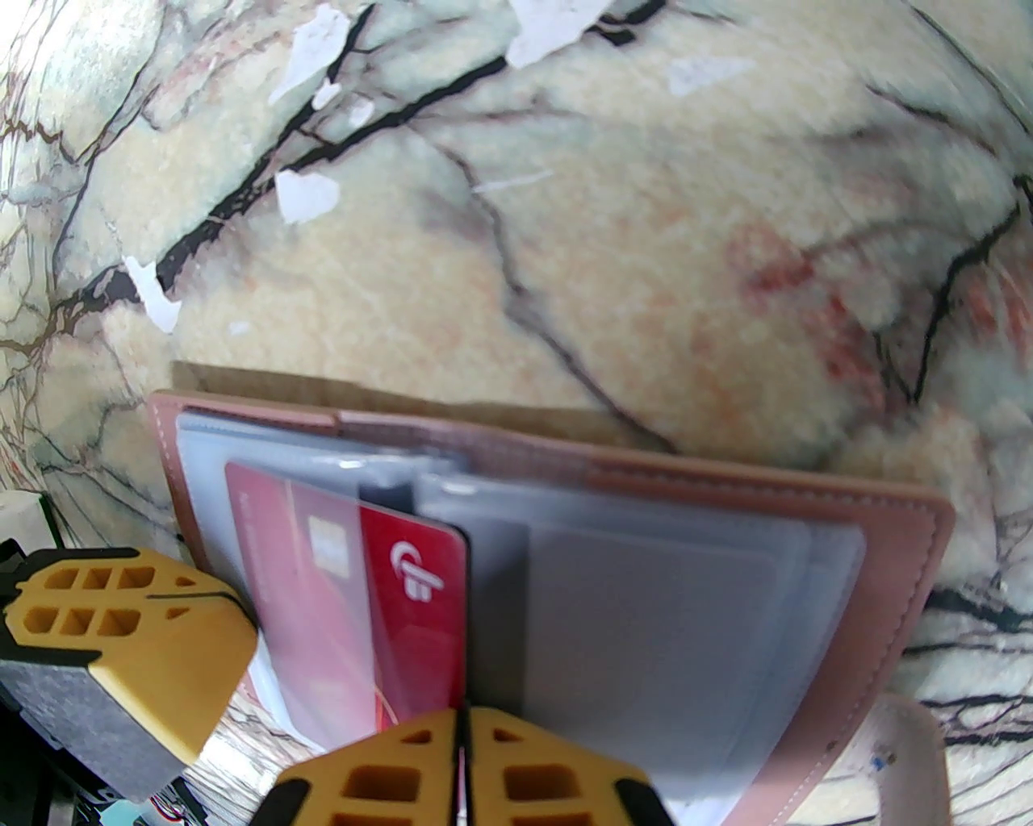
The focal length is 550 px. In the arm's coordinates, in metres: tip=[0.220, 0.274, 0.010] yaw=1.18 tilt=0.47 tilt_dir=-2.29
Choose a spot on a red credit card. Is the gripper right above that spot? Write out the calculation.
Red credit card: pixel (403, 597)
Spot straight below the gripper: (485, 676)
Gap right in the image: about -0.015 m
Gap up in the image: about 0.015 m
Image right, in the arm's axes = (cos(yaw), sin(yaw)) = (cos(1.18), sin(1.18)) = (0.381, 0.925)
Image up, in the arm's axes = (-sin(yaw), cos(yaw)) = (-0.925, 0.381)
Move = gap right * image right + gap up * image up = -0.015 * (0.381, 0.925) + 0.015 * (-0.925, 0.381) = (-0.020, -0.008) m
Goal = tip + move = (0.220, 0.274) + (-0.020, -0.008) = (0.200, 0.266) m
Distance to move = sqrt((-0.020)^2 + (-0.008)^2) = 0.022 m
Lined up (within 0.02 m)? 0.022 >= 0.02, so no
